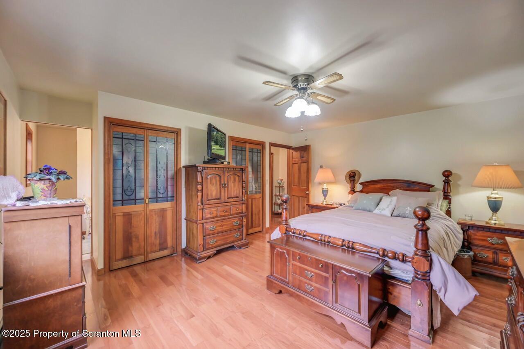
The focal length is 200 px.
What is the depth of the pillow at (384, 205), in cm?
322.0
